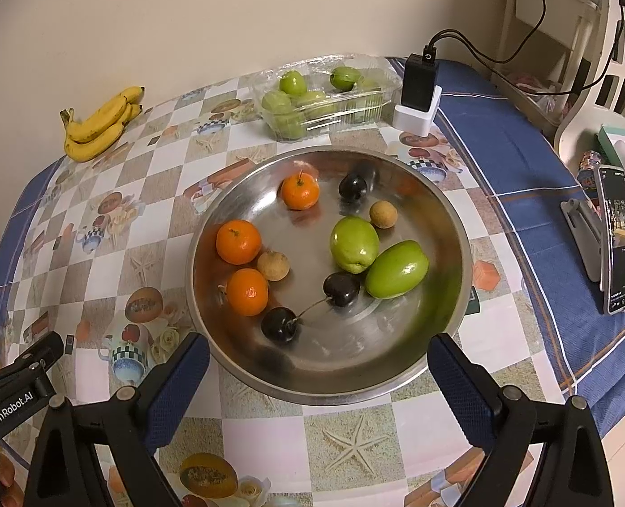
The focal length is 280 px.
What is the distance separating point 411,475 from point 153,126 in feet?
1.973

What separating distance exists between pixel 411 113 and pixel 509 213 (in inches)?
6.58

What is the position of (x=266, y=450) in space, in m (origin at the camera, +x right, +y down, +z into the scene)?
(-0.035, 0.147, 0.165)

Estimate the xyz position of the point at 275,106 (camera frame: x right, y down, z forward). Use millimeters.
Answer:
(-47, -187, 313)

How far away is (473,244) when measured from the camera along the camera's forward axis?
0.228 meters

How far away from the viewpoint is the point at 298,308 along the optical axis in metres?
0.222

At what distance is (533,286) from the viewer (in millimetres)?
199

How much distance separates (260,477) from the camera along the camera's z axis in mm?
152

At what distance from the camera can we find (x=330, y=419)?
0.174m

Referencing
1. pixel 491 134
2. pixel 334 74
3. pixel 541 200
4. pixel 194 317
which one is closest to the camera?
pixel 194 317

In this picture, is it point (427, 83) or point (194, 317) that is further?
point (427, 83)

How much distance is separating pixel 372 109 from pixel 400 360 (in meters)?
0.286

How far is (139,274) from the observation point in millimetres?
258

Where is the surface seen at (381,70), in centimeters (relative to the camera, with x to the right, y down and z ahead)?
(10.9, -29.7, 36.2)

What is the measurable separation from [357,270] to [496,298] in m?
0.130

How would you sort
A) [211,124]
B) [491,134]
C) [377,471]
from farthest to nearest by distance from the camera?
[211,124] → [491,134] → [377,471]

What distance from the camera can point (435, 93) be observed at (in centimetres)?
31.1

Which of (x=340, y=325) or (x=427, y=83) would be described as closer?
(x=340, y=325)

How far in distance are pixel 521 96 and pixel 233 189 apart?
56.9 centimetres

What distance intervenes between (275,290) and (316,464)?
0.480 ft

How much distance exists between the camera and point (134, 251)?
0.899 feet

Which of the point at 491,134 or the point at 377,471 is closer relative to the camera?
the point at 377,471

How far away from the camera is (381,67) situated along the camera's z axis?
0.378 metres
